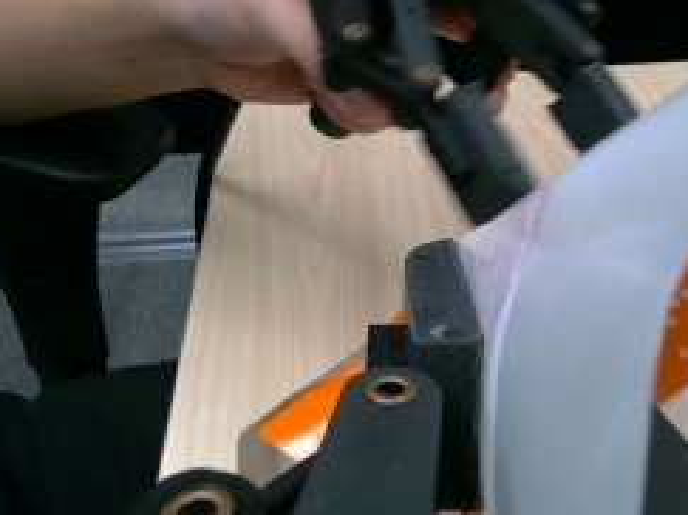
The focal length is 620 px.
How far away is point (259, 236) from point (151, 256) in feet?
3.280

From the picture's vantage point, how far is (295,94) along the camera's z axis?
10.84 inches

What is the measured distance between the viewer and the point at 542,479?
64 mm

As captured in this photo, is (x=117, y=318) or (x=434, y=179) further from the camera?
(x=117, y=318)

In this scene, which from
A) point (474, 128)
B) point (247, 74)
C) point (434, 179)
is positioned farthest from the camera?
point (434, 179)

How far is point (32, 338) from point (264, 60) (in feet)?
1.158

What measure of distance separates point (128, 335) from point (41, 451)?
87.0cm

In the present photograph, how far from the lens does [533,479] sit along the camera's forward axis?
2.56 inches

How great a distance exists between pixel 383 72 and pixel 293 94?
0.111 m

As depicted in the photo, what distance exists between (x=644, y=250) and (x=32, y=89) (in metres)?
0.345

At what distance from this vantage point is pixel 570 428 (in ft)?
0.203

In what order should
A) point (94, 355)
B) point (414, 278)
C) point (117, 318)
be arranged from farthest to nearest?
point (117, 318)
point (94, 355)
point (414, 278)

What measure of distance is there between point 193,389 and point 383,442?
250mm

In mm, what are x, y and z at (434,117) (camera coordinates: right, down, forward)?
(25, -39, 168)

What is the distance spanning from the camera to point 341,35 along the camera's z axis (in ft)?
0.550

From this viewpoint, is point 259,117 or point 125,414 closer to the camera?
point 125,414

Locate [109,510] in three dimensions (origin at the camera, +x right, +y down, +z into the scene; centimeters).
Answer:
(-11.7, 12.8, 32.3)

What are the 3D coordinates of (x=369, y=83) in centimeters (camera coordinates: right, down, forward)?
(0.7, -4.9, 17.3)

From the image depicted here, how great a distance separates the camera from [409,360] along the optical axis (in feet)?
0.262

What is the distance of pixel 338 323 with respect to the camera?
321 mm

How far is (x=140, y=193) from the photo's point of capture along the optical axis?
143.1 centimetres

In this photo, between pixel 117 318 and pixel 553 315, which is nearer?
pixel 553 315

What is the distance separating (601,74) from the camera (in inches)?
7.34
